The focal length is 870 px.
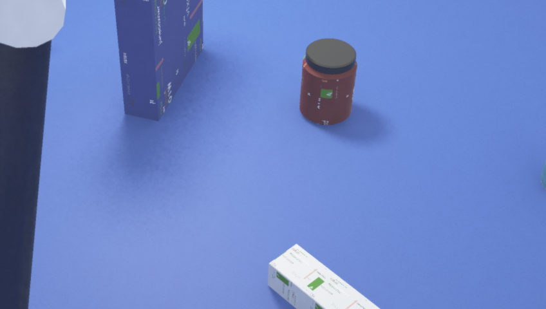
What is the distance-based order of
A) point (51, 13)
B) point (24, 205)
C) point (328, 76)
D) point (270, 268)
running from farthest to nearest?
point (328, 76) > point (270, 268) > point (24, 205) > point (51, 13)

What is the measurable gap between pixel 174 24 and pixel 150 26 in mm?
91

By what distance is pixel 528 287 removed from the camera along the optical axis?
1082 millimetres

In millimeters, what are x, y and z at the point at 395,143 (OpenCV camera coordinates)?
(180, -16, 1277)

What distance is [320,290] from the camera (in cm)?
101.3

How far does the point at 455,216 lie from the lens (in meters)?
1.169

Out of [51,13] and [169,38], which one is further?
[169,38]

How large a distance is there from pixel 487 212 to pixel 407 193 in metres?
0.109

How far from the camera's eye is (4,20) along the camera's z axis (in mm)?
534

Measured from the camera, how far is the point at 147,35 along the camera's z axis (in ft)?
3.917

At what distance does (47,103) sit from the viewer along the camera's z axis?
4.311 ft

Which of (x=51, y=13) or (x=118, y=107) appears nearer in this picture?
(x=51, y=13)

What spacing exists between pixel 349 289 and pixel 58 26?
574 millimetres

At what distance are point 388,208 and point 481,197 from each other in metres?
0.133

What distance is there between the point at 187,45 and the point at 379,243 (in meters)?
0.450

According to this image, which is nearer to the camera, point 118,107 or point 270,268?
point 270,268

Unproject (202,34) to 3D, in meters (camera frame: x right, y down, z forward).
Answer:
(-0.114, -0.195, 1.414)

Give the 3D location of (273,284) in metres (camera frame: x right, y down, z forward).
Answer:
(0.000, 0.158, 1.057)

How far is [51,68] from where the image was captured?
1.379m

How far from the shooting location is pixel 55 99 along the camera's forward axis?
1322 millimetres

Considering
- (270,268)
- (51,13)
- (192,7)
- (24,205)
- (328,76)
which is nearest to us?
(51,13)

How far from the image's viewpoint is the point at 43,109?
610 mm

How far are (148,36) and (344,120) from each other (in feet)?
1.038
